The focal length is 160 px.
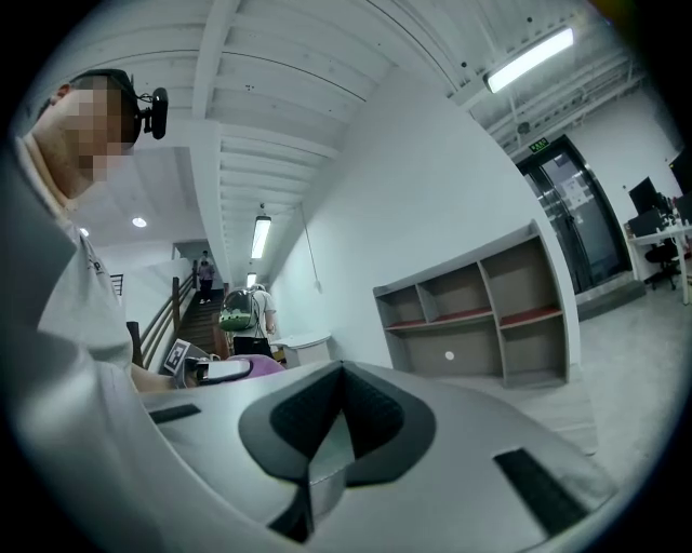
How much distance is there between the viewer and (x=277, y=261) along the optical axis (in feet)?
10.722

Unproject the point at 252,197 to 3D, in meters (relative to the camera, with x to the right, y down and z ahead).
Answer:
(-1.184, -0.983, 1.781)

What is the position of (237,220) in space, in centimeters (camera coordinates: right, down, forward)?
(-158.6, -78.8, 205.6)

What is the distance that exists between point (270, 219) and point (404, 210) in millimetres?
1602

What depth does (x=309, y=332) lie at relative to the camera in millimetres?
2335

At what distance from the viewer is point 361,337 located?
1397 millimetres

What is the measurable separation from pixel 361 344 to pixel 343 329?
0.929ft

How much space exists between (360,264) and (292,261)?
1.560 metres

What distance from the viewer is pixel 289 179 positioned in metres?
1.723

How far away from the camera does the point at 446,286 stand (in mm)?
780

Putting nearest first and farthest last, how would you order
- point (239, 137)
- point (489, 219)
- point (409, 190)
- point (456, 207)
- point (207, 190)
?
point (489, 219), point (456, 207), point (409, 190), point (239, 137), point (207, 190)

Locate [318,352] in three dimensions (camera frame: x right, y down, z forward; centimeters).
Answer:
(-25.8, 72.1, 141.5)

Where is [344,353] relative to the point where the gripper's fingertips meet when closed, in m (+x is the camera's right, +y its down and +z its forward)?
(-0.014, 0.793, 1.540)

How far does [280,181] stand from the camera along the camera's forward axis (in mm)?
1720

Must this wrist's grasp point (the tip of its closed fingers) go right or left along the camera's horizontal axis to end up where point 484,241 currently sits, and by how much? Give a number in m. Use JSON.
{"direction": "right", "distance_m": 0.634}

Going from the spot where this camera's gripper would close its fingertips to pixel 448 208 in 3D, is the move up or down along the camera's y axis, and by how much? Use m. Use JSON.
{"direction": "up", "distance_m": 0.391}

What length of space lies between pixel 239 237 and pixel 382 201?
2455 mm

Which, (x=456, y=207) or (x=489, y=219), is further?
(x=456, y=207)

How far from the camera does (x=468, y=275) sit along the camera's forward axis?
681 millimetres

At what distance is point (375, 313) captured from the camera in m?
1.230

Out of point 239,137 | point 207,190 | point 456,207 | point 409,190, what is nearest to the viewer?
point 456,207

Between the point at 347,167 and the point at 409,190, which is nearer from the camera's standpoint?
the point at 409,190

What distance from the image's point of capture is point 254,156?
1.285 metres

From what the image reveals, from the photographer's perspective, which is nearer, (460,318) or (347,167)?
(460,318)

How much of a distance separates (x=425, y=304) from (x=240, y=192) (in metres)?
2.212

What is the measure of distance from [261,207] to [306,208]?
648 mm

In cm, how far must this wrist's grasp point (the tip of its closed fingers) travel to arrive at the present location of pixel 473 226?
85.2
